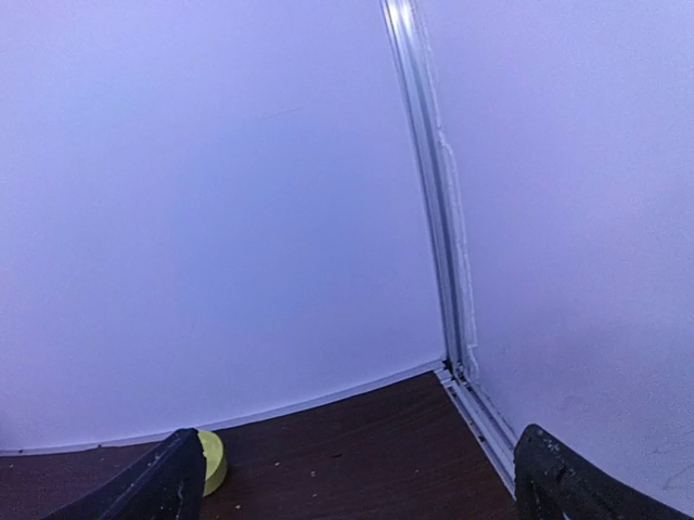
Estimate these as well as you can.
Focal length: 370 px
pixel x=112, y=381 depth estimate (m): 0.509
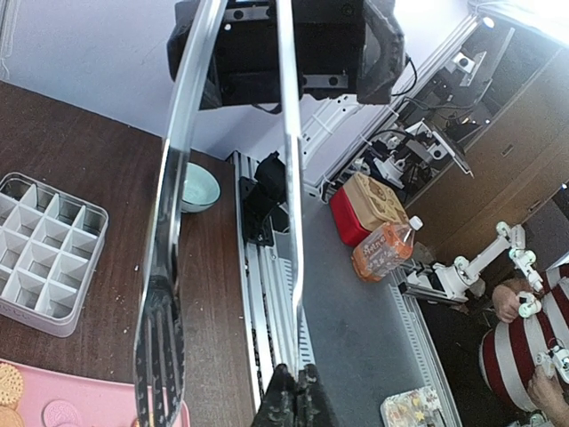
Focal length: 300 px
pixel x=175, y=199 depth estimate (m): 0.089
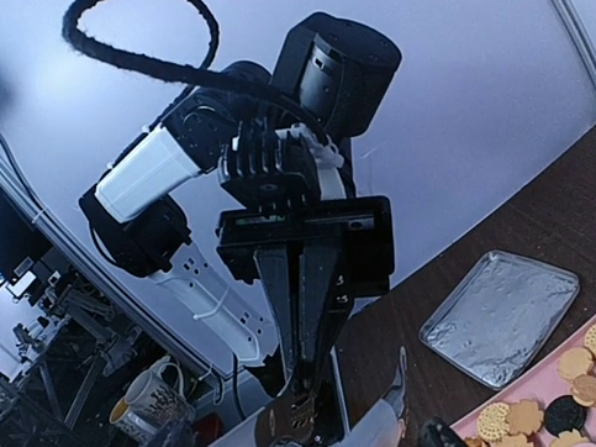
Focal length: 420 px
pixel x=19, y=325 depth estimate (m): 3.396
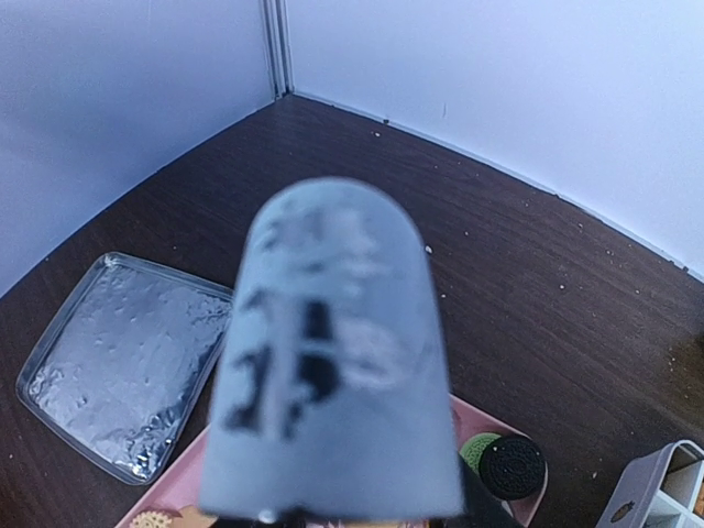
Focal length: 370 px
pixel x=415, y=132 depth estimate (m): 0.521
